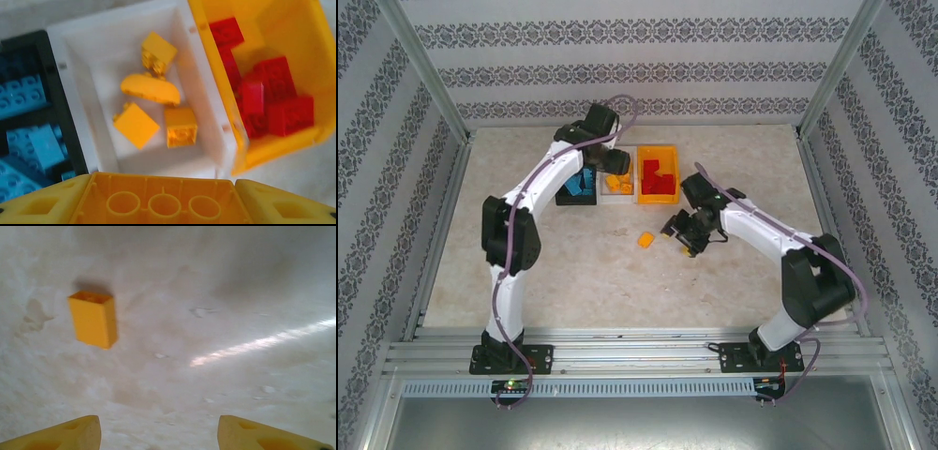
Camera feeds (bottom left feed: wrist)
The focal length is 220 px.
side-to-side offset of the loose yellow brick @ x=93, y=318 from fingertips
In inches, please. Roughly 1.8 in to the left.
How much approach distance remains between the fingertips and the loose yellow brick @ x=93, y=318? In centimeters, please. I'd say 8.3 cm.
